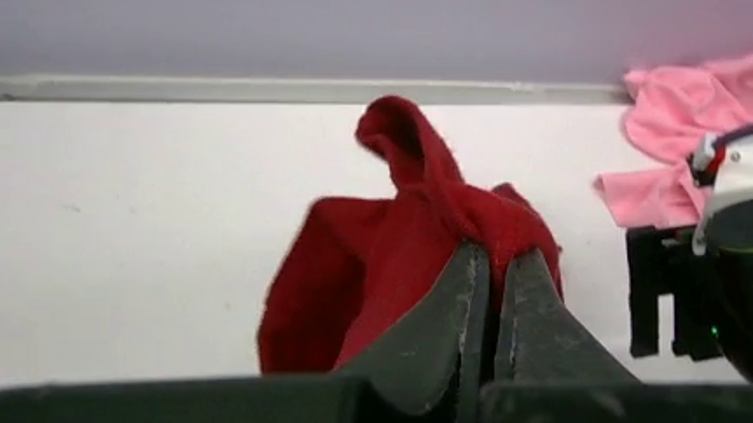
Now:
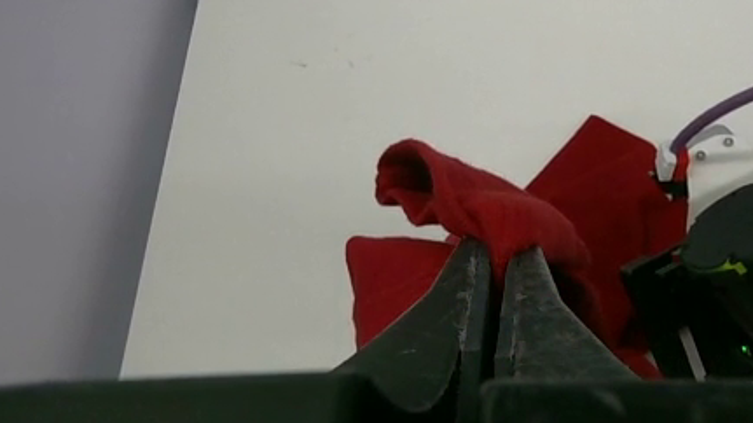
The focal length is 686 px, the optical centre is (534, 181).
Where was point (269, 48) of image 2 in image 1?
[34, 189]
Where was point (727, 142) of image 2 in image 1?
moved
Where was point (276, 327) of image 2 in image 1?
out of view
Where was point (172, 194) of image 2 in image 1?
out of view
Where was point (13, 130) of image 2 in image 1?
out of view
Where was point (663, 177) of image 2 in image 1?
moved
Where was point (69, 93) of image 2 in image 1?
out of view
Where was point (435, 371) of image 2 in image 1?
on the gripper
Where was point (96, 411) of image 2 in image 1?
on the gripper
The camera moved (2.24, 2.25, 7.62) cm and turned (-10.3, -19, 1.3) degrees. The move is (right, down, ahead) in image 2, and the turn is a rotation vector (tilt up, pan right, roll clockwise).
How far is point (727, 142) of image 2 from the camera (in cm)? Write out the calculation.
Same point in image 1: it moved, so can't triangulate
Depth ≈ 40.2 cm
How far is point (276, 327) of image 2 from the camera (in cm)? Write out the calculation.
Same point in image 1: out of view, so can't triangulate
Depth ≈ 58.1 cm
